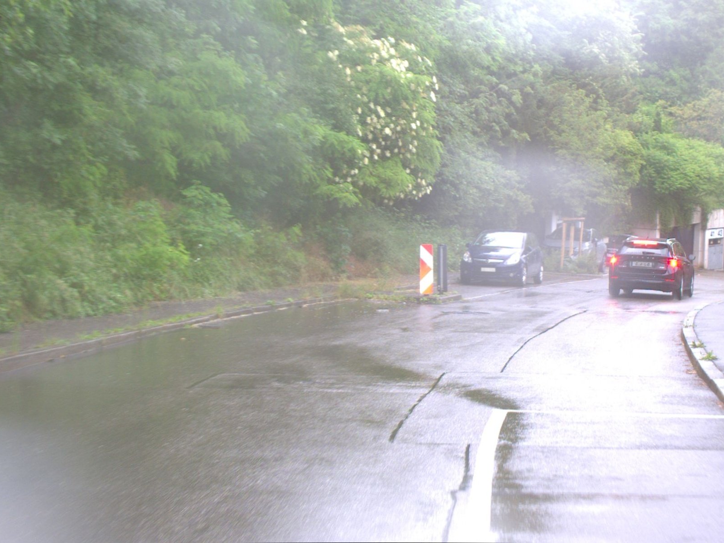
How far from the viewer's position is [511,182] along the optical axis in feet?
162

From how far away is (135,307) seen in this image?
22.9 meters

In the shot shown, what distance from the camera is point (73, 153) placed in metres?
24.2

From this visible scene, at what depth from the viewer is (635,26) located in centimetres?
7394

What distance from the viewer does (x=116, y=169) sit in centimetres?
2464

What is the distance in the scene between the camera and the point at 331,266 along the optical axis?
112 ft

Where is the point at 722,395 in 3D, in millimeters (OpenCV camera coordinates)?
(3363, 1147, 14431)

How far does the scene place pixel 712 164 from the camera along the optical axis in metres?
71.7

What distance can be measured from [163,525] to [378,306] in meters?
23.2

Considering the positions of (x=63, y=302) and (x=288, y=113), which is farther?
(x=288, y=113)

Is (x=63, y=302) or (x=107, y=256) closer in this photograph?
(x=63, y=302)

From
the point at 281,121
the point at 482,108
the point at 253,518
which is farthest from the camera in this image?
the point at 482,108

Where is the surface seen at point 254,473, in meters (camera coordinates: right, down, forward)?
(-0.67, 1.26, 9.72)

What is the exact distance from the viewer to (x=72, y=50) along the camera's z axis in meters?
24.6

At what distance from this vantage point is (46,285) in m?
20.6

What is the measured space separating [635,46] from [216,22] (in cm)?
4705

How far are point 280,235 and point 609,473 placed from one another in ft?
72.0

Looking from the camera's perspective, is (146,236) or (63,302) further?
(146,236)

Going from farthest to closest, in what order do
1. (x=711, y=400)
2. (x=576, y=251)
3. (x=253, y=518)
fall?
(x=576, y=251) → (x=711, y=400) → (x=253, y=518)

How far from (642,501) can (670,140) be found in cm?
6548

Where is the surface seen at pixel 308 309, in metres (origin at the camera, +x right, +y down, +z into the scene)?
(-1.13, 0.79, 32.68)

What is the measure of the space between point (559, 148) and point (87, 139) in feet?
108

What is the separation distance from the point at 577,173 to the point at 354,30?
65.9 ft
